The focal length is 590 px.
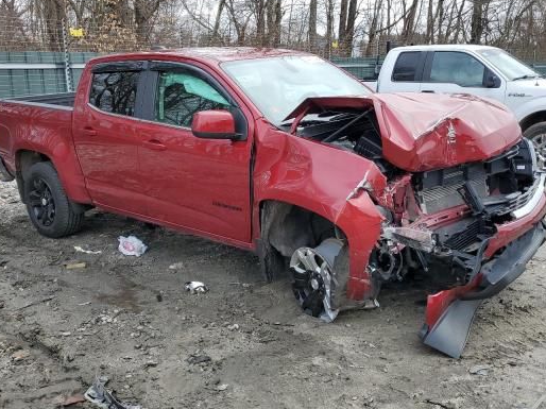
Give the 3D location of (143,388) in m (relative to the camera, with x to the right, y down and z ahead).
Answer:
(-0.71, 1.01, 3.34)

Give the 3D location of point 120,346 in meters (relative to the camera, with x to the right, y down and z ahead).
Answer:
(-0.97, 0.91, 3.87)

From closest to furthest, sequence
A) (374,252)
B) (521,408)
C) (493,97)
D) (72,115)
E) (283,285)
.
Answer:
(521,408), (374,252), (283,285), (72,115), (493,97)

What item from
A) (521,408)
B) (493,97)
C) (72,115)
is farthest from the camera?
(493,97)

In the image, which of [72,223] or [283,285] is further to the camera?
[72,223]

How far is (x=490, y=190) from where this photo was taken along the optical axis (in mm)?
4324

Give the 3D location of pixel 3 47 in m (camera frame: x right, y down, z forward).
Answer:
(-4.75, -2.78, 10.61)

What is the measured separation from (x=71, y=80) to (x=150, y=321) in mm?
8031

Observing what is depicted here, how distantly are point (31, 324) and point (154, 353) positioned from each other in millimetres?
1114

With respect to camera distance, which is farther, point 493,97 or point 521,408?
point 493,97

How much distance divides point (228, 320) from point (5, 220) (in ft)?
13.7

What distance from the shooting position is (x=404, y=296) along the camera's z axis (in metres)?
4.32

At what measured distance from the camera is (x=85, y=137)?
5.53m

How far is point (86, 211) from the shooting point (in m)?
6.72

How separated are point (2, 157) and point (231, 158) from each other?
3669mm

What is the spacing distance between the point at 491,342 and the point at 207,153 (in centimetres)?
236

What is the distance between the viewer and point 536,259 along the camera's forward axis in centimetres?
511

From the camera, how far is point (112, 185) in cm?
540

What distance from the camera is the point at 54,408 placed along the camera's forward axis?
3.19 m

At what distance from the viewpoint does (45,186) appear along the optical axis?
623cm

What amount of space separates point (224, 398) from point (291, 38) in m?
17.8

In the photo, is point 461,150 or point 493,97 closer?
point 461,150

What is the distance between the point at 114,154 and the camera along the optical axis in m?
5.25
